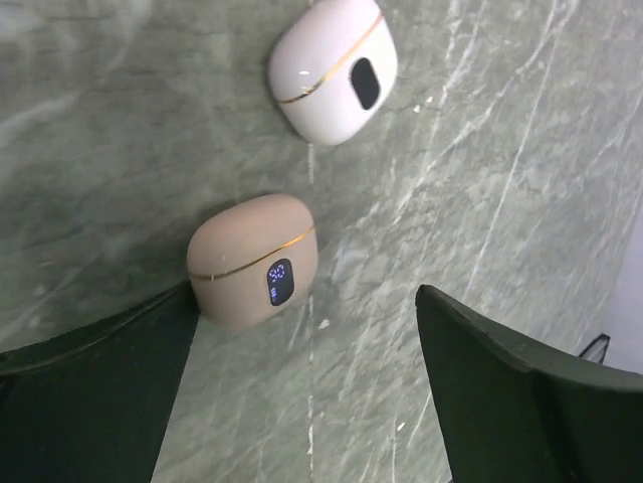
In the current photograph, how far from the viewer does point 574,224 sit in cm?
40.4

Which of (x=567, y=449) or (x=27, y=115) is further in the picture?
(x=27, y=115)

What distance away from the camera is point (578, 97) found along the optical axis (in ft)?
1.05

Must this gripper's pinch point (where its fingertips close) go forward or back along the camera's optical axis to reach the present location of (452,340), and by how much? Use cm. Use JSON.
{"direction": "back", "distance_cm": 4.3}

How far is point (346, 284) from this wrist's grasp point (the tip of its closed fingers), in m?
0.06

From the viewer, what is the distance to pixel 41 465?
0.07 metres

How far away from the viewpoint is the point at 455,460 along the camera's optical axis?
0.340 feet

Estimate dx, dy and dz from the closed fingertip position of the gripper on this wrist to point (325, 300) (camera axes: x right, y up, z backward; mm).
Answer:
(8, -11, -53)

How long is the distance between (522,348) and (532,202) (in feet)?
0.91

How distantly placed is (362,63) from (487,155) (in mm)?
151

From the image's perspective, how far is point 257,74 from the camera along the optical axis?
14.3cm

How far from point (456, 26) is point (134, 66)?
0.16m

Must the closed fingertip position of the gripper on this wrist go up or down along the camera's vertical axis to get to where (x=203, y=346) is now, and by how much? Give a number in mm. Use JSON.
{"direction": "down", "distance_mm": 25}

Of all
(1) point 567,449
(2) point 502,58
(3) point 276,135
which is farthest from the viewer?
(2) point 502,58

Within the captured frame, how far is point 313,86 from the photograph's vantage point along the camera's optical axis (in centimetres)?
13.4

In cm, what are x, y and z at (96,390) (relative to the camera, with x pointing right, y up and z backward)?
(-4.9, -3.2, -8.5)

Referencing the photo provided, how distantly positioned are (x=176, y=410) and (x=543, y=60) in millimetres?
308

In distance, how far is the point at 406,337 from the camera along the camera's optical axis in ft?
0.86

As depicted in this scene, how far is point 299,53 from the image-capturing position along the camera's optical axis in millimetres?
131

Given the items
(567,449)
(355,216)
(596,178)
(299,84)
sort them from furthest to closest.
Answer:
(596,178) → (355,216) → (299,84) → (567,449)

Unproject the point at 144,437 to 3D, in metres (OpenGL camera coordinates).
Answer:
(-0.049, -0.054, -0.108)

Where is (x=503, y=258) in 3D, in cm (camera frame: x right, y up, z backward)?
(15.1, -1.2, -32.1)

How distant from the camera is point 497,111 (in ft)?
0.82

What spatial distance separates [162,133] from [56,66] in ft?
0.11

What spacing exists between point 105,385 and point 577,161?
40.8 cm

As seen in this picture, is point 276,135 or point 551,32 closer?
point 276,135
